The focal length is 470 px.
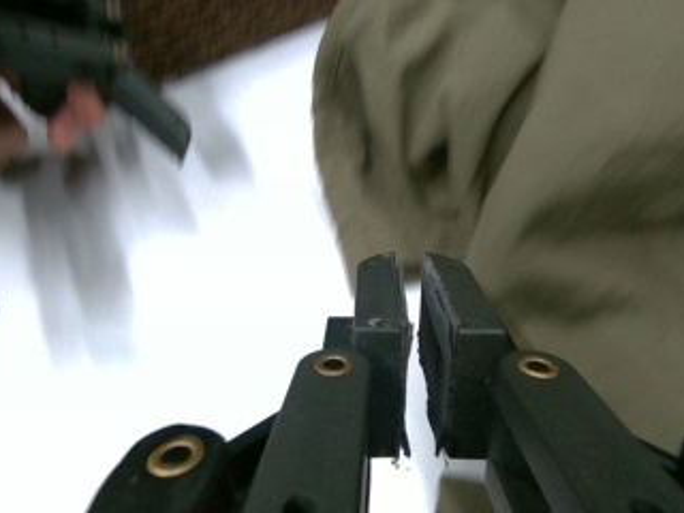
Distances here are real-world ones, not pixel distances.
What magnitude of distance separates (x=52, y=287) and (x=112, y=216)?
4.4 centimetres

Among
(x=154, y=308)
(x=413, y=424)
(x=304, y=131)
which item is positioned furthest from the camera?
(x=304, y=131)

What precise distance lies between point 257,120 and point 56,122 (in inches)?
3.93

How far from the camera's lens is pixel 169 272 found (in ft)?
0.726

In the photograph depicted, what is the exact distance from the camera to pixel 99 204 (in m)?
0.251

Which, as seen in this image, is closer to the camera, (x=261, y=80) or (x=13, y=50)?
(x=13, y=50)

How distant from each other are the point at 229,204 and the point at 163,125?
0.166 ft

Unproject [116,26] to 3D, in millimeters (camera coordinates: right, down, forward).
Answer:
(-99, -102, 209)

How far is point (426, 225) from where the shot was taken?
20.9 centimetres

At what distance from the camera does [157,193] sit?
0.817 feet

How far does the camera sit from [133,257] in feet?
0.752

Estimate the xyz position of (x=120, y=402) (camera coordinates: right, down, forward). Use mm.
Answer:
(-89, 59, 190)

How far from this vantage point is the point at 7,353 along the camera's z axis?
0.211 m

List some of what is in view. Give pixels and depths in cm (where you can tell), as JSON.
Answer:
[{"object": "crumpled olive-green cloth garment", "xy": [593, 161]}, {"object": "white bench", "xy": [178, 353], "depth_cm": 19.8}, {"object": "brown woven basket", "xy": [219, 26], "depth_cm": 27.9}]

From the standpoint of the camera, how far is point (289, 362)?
0.617ft

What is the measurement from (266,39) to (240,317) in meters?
0.190

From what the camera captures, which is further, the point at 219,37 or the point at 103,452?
the point at 219,37

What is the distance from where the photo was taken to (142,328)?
207 millimetres
